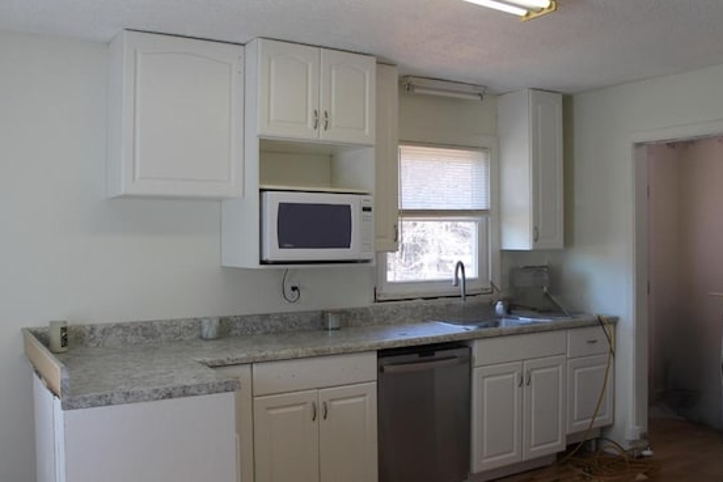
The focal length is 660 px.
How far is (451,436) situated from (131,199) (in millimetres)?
2043

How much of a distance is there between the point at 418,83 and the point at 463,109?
53 cm

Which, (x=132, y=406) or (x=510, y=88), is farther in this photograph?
(x=510, y=88)

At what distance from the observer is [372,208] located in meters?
3.40

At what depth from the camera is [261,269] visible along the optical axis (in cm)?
337

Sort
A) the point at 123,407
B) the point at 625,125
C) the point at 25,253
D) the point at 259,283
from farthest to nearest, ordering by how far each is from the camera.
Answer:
1. the point at 625,125
2. the point at 259,283
3. the point at 25,253
4. the point at 123,407

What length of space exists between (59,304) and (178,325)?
0.56m

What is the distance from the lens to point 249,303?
3487 mm

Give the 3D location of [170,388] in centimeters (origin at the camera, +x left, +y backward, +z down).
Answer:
(63, -218, 49)

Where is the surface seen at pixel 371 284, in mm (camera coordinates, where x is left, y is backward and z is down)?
(-58, -3908, 260)

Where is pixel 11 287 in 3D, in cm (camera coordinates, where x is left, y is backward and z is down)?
(156, -291, 21)

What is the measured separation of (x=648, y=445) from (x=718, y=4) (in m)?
2.76

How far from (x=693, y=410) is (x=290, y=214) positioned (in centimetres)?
364

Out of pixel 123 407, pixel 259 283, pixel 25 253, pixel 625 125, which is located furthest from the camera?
pixel 625 125

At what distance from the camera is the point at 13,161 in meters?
2.93

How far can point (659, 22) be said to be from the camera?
9.58 ft

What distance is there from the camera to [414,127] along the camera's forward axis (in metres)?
4.05

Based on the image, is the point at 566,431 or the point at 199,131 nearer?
the point at 199,131

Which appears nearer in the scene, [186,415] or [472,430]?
[186,415]

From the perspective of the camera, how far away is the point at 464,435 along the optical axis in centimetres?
357

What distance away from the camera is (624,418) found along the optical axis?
4.20 metres

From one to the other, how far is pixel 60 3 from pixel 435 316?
2640 mm

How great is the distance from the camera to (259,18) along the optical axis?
9.21 feet
